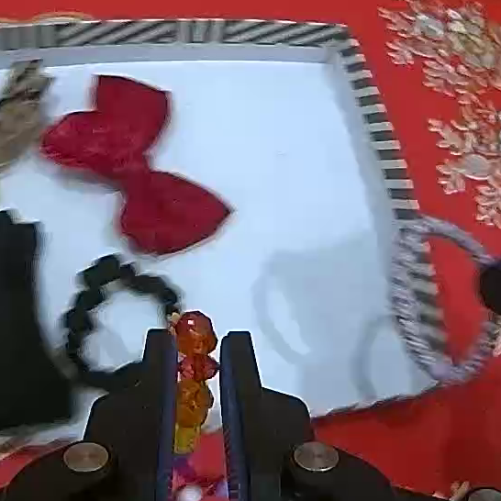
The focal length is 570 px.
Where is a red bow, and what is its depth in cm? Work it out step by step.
Location: (167, 214)
Endpoints: (91, 110), (212, 232)
Size in pixels = √((212 - 91)² + (232 - 110)²) = 172 px
Real size ≈ 9.3 cm
Depth = focal length · real size / size in pixels = 570 · 9.3 / 172 = 30.8 cm
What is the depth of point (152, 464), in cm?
8.1
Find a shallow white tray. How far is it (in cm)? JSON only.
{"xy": [280, 122], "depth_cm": 34.0}
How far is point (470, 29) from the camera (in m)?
0.415
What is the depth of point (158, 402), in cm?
9.7
